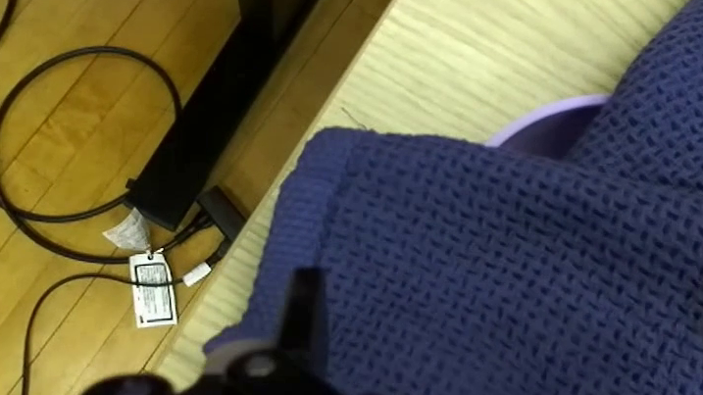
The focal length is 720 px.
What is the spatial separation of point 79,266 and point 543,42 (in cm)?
80.8

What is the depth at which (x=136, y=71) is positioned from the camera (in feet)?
3.263

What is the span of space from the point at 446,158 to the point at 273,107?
820 millimetres

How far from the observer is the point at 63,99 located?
3.210 feet

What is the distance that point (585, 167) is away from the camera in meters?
0.212

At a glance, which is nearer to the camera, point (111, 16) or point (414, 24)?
point (414, 24)

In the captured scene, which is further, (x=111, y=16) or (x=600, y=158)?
(x=111, y=16)

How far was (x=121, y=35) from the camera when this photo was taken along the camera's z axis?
3.289ft

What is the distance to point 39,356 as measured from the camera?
913 mm

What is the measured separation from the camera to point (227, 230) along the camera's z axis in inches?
35.99

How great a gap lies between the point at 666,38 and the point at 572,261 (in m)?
0.085

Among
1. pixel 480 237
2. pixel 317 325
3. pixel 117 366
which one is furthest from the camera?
pixel 117 366

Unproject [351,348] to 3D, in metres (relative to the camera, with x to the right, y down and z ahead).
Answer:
(0.000, 0.040, 0.189)

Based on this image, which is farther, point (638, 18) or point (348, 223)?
point (638, 18)

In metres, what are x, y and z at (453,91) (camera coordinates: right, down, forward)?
(0.037, -0.038, 0.256)

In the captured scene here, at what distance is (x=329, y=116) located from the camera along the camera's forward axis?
249 mm

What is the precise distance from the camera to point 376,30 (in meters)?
0.258

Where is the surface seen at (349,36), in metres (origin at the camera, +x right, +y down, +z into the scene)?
(-0.002, -0.231, 1.032)

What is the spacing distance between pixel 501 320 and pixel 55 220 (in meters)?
0.868

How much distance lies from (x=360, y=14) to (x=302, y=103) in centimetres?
15.9

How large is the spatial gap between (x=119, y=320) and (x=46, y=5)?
44.1 centimetres

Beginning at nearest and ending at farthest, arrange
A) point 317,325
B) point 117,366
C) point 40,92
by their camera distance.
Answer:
point 317,325, point 117,366, point 40,92

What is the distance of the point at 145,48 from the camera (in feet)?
3.287
